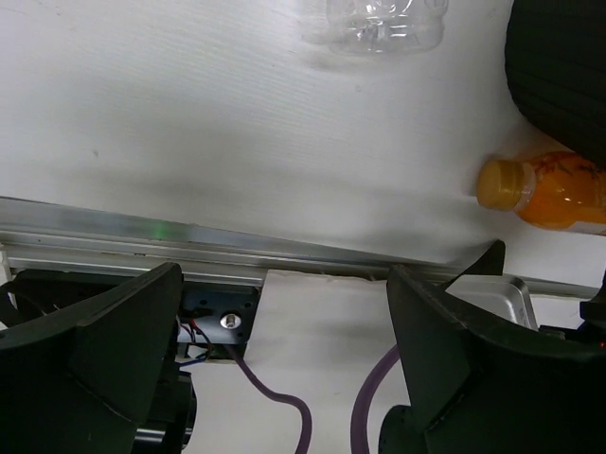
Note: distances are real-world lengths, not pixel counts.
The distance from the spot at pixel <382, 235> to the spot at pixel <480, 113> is one hundred twenty-four millimetres.
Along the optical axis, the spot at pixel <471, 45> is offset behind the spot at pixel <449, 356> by one hundred sixty-two millimetres.
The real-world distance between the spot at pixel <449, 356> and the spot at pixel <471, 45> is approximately two hundred forty millimetres.
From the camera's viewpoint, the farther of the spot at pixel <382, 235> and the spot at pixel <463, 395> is the spot at pixel <382, 235>.
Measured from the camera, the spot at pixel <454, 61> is two hundred fifty-six millimetres away.
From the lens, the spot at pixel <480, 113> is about two hundred eighty-one millimetres away.
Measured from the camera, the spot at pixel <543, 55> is two hundred thirty millimetres away.
